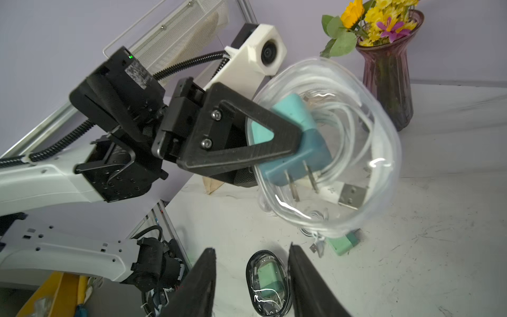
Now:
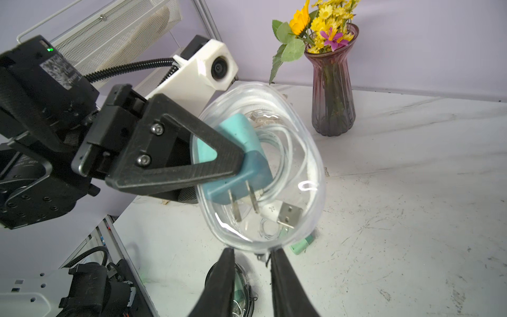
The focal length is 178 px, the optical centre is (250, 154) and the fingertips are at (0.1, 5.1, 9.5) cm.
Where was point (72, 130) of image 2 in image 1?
[147, 124]
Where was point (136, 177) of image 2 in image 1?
[201, 158]
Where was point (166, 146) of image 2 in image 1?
[224, 131]
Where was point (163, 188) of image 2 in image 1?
[224, 168]
